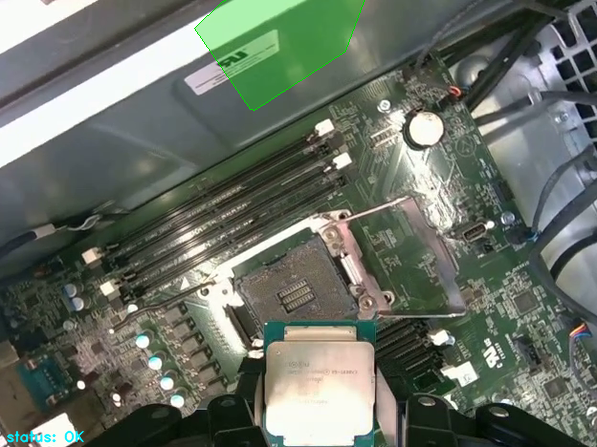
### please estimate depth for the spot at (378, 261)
23.1 centimetres

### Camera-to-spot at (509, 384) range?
23.5 centimetres

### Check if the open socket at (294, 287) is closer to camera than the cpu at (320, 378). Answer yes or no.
no

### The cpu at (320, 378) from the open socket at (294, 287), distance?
8.7 centimetres

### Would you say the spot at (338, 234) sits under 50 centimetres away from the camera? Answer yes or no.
yes

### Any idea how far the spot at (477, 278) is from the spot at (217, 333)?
16.4 centimetres

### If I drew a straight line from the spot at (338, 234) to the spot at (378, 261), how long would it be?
3.2 centimetres

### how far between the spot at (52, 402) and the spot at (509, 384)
28.1 centimetres

